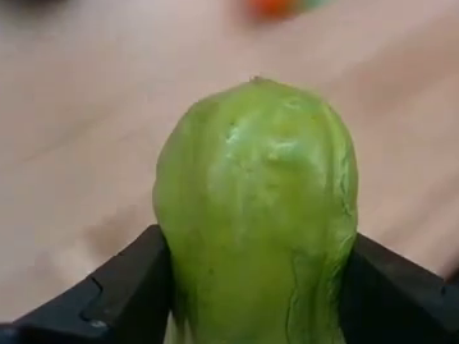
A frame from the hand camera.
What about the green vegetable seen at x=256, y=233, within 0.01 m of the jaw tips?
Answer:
no
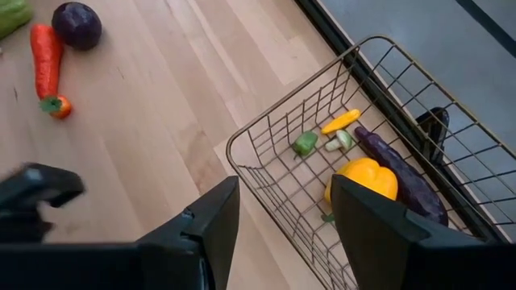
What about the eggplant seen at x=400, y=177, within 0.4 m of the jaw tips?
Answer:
yes
